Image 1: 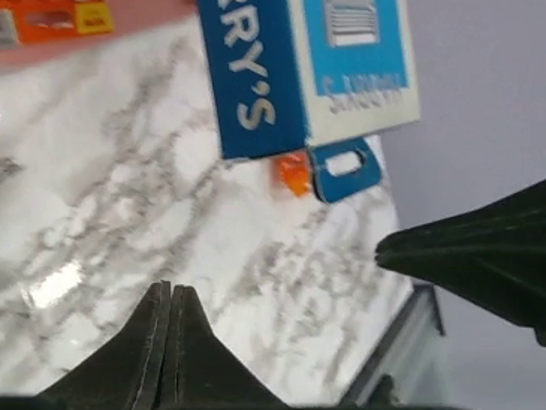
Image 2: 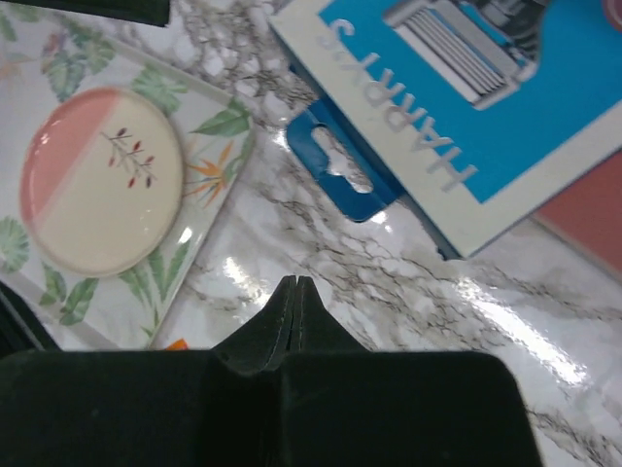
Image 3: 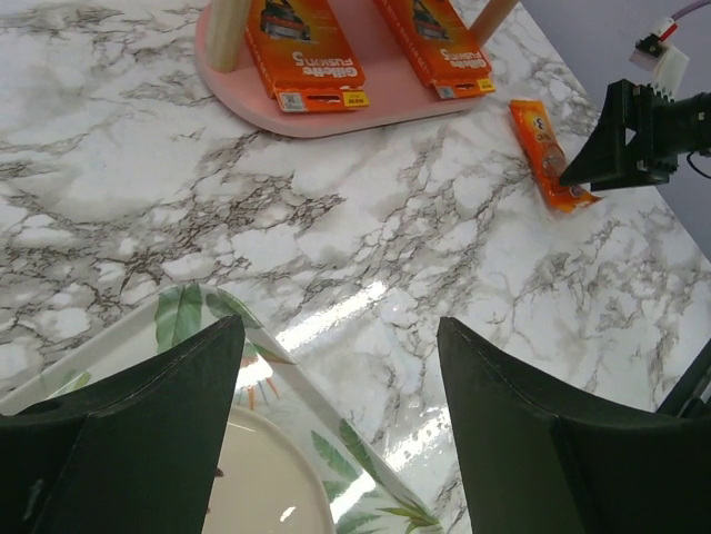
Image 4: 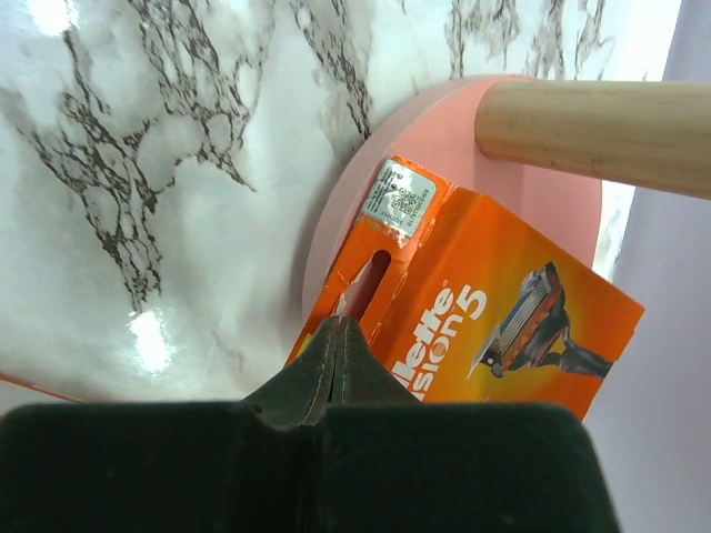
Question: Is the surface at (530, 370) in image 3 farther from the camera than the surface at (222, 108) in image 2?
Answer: no

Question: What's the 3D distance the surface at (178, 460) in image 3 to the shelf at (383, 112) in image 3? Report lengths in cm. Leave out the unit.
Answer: 43

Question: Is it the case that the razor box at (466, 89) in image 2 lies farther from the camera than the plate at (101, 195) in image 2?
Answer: no

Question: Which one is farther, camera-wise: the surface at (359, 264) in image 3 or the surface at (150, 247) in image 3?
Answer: surface at (359, 264) in image 3

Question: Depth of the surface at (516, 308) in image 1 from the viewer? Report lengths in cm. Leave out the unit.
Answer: 28

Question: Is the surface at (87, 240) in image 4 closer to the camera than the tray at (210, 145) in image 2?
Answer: yes

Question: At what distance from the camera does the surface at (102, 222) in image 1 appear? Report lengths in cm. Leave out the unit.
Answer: 40

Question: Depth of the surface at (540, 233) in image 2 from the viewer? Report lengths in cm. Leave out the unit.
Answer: 32

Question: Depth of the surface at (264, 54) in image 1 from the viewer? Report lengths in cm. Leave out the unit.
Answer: 18

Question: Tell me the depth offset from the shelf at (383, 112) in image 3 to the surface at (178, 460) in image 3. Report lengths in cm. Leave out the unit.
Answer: -37

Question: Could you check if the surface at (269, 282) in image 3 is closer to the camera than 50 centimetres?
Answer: yes

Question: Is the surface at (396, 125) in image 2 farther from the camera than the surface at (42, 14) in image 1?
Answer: no

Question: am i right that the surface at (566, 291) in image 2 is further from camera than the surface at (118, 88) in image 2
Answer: no

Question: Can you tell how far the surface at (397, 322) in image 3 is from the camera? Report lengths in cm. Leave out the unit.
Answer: 41

